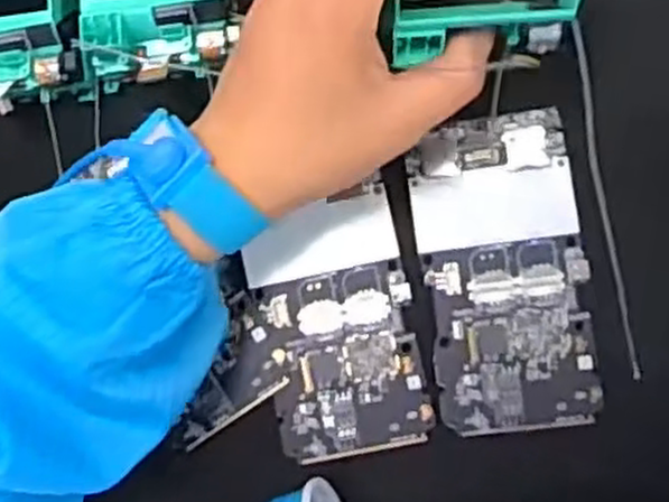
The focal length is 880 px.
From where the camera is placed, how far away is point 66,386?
285mm

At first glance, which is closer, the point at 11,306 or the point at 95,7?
the point at 11,306

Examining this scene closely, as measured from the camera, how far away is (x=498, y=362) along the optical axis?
1.219 feet

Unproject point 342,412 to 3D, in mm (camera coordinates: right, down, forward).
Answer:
(3, 68, 374)

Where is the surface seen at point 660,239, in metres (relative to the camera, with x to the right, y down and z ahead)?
(0.131, -0.005, 0.362)

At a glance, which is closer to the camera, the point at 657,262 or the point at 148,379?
the point at 148,379

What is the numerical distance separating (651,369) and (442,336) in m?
0.08

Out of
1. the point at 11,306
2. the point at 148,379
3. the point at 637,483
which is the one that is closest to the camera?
the point at 11,306

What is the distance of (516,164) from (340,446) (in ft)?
0.46

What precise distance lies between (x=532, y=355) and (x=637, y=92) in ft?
0.39

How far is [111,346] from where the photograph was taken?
11.54 inches

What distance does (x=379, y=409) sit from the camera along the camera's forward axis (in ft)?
1.23

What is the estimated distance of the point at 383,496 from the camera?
0.37 metres

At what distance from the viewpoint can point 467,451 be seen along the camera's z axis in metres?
0.37

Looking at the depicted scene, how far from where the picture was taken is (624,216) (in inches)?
14.45

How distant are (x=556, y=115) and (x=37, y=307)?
225 millimetres

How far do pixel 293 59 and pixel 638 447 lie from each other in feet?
0.69

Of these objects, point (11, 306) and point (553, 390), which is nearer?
point (11, 306)

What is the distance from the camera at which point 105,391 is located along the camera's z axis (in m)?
0.30

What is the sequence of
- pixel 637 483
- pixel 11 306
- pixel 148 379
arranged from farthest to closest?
pixel 637 483 → pixel 148 379 → pixel 11 306

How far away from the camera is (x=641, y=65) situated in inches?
14.72

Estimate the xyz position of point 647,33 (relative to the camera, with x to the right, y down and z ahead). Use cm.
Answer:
(13.2, -9.3, 37.7)

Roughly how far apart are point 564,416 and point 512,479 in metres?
0.03
